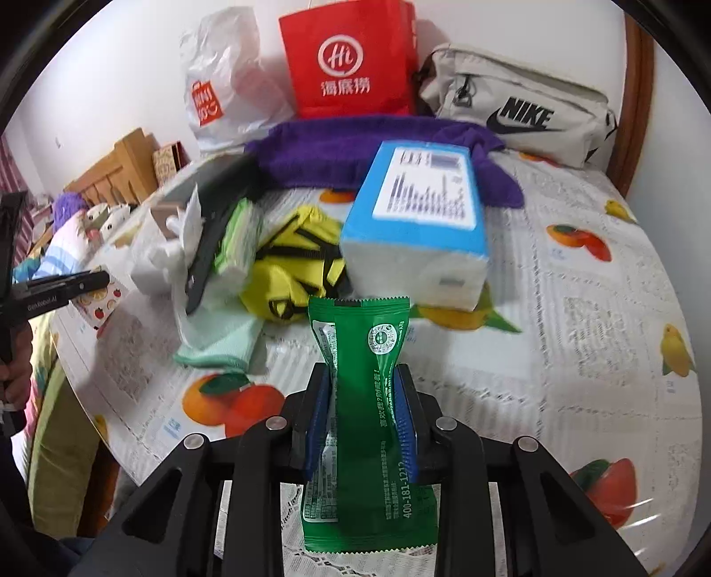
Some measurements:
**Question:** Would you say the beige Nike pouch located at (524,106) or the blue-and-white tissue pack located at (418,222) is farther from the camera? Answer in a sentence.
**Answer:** The beige Nike pouch lies farther out.

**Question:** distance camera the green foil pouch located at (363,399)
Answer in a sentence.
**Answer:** I'd estimate 10.9 cm.

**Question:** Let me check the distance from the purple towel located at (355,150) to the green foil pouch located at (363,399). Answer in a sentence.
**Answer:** My estimate is 37.1 cm.

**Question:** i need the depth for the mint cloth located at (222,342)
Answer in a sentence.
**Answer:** The depth is 17.6 cm.

